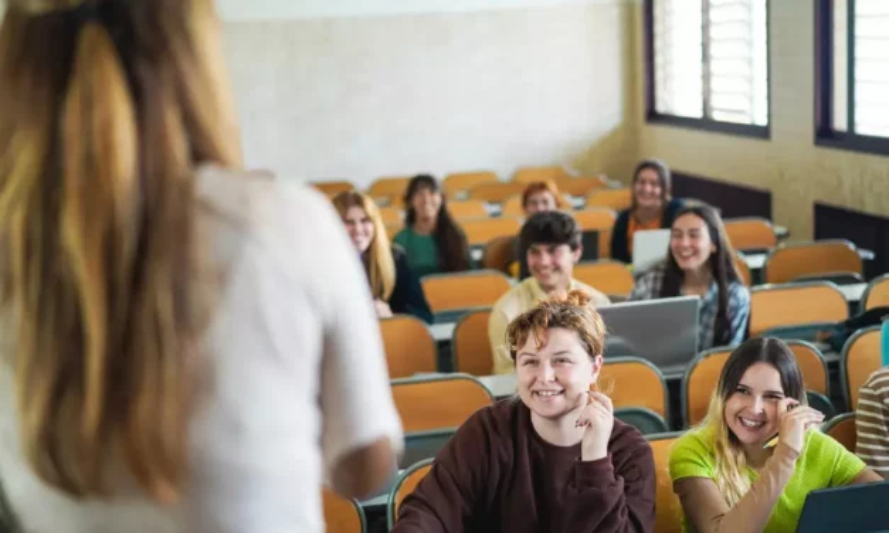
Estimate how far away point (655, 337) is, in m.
4.074
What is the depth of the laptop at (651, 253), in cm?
542.6
